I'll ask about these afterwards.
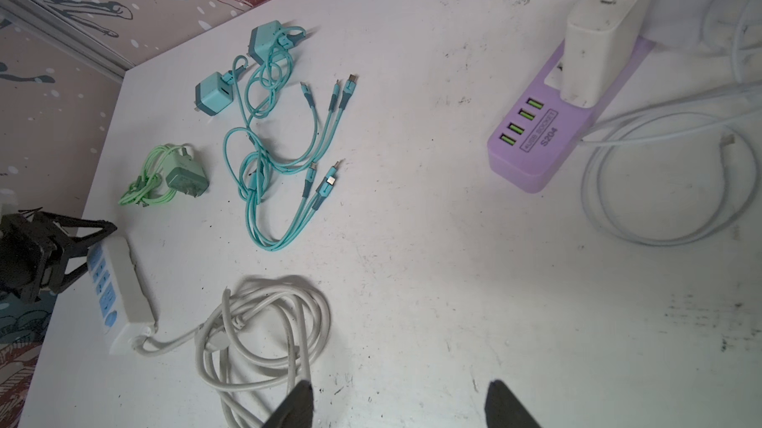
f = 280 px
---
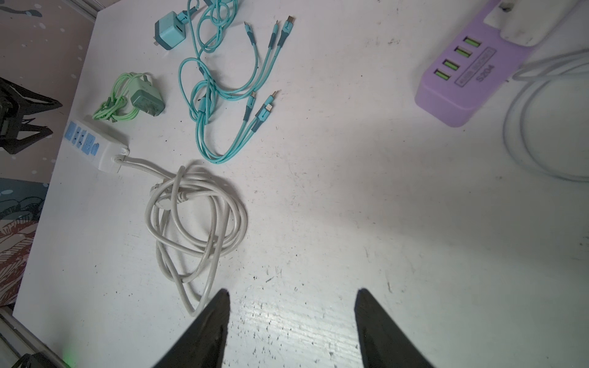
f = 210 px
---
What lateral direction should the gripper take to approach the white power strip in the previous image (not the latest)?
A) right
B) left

B)

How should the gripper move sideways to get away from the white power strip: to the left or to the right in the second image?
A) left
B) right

B)

